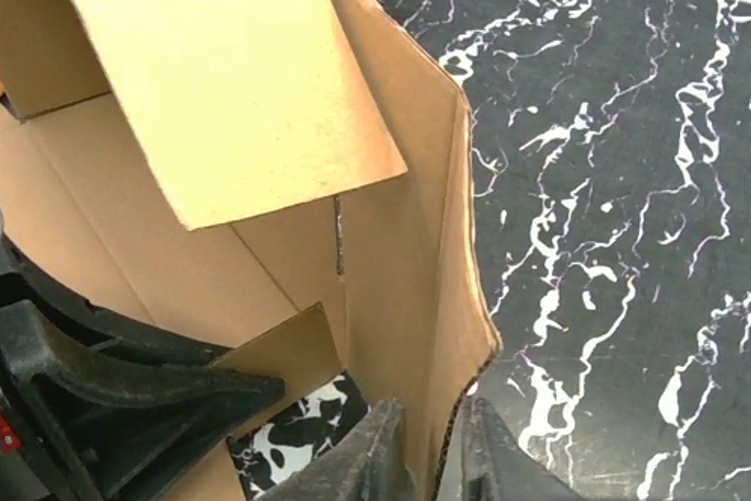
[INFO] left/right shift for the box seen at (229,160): 4.1 centimeters to the left
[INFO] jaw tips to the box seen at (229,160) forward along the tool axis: 3.4 centimeters
